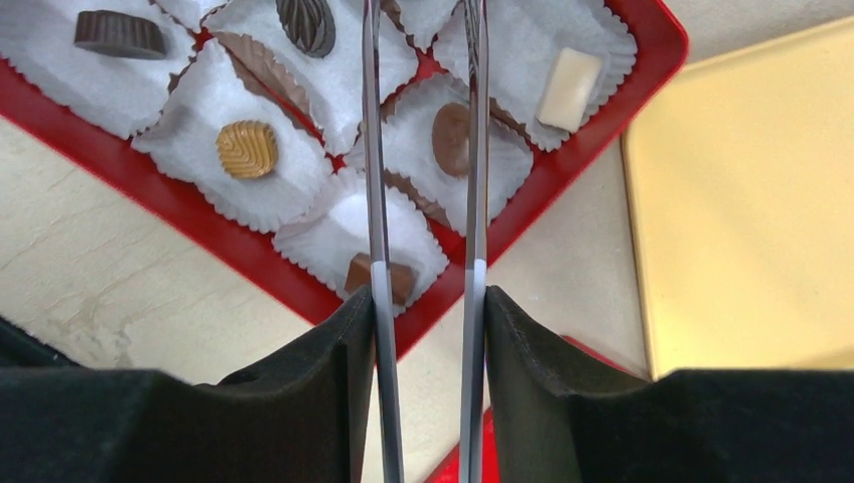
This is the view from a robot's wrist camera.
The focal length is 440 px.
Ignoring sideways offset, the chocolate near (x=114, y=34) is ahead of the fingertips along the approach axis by 11.6 centimeters.
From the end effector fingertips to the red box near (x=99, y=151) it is 16.5 centimeters.
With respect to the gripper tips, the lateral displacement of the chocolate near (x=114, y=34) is 14.3 centimeters left.
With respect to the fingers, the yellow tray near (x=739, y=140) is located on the right.
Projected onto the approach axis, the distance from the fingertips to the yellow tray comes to 11.7 centimeters.
